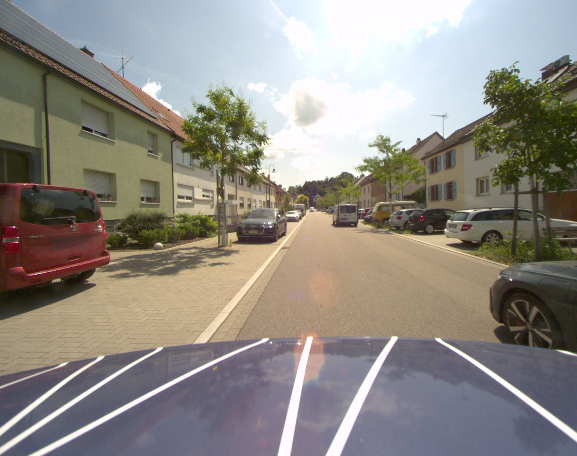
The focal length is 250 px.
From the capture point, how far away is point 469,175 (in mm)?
18925

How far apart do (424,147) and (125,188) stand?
34.5 metres

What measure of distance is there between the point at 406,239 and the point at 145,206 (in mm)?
14638

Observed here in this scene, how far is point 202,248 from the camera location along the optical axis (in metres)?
11.1

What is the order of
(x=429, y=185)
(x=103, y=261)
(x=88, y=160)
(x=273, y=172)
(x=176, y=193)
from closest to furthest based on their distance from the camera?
(x=103, y=261) < (x=88, y=160) < (x=176, y=193) < (x=429, y=185) < (x=273, y=172)

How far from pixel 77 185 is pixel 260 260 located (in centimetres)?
850

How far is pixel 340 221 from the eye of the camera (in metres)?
20.3

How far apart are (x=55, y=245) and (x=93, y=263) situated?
895 mm

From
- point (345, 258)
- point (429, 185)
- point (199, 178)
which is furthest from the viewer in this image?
point (429, 185)

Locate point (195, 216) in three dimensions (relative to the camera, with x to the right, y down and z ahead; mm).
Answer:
(-6372, -828, 18189)

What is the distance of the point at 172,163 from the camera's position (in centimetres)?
1775

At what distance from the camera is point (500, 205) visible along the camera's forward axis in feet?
51.4

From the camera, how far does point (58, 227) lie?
448 cm

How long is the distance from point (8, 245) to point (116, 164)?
10.4 metres

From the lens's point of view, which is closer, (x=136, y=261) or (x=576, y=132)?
(x=576, y=132)

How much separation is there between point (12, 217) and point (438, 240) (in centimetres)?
1407

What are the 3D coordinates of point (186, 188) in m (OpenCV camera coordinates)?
(-7.62, -3.06, 19.61)

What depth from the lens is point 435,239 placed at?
1224cm

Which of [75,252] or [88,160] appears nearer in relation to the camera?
[75,252]

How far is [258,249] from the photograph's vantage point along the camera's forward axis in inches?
424

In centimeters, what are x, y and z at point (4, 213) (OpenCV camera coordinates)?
(-400, -23, 394)

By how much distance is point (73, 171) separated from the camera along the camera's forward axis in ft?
35.4
